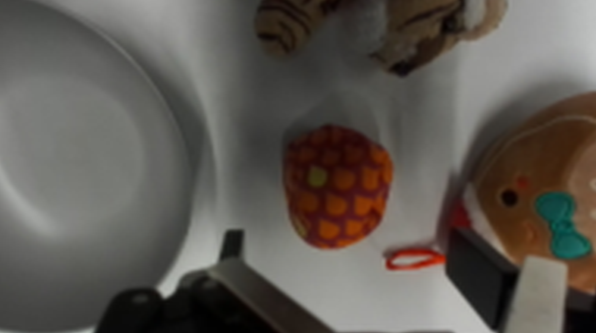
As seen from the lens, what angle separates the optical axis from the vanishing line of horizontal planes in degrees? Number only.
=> 74
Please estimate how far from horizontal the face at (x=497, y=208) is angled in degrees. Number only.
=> 62
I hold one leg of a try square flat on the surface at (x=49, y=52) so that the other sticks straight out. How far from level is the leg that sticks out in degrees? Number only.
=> 46
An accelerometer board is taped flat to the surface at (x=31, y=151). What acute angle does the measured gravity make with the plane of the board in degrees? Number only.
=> 87
